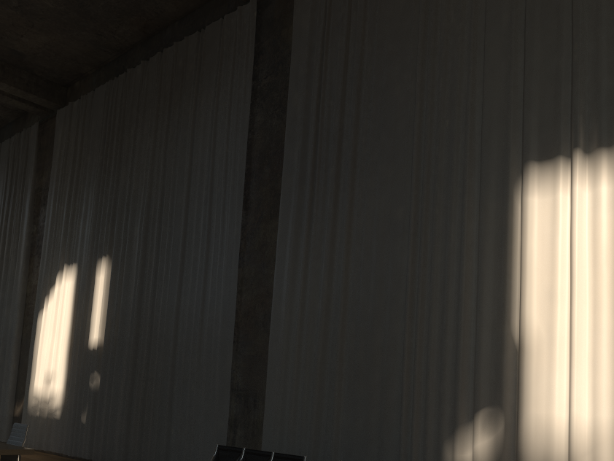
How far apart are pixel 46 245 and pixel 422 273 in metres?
11.4

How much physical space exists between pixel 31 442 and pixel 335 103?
35.5 ft

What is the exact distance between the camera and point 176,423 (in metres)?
11.2

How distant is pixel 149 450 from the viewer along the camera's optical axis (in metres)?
11.5

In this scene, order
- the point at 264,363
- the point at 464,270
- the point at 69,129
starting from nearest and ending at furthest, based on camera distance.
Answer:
the point at 464,270
the point at 264,363
the point at 69,129

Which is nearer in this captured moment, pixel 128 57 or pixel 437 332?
pixel 437 332

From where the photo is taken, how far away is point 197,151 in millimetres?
12517

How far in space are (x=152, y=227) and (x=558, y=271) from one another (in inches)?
330

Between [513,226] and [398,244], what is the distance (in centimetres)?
162

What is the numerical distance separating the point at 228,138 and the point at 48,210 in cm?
705

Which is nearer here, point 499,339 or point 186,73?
point 499,339

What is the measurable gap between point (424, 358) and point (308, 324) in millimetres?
2065

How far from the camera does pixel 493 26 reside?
849 cm

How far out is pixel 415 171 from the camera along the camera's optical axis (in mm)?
8731

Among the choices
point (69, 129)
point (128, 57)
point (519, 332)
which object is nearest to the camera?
point (519, 332)

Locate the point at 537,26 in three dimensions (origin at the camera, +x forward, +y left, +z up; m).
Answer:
(8.06, -2.74, 2.40)

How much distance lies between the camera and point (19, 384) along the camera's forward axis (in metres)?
16.2

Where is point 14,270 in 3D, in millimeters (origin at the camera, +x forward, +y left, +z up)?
(17401, 7898, -1101)

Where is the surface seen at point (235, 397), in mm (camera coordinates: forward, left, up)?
(10447, 1204, -2770)

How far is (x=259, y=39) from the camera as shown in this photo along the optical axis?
40.0 ft

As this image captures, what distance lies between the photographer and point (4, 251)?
18.1 m

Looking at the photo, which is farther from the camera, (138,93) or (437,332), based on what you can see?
(138,93)

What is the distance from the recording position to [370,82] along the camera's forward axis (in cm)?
980
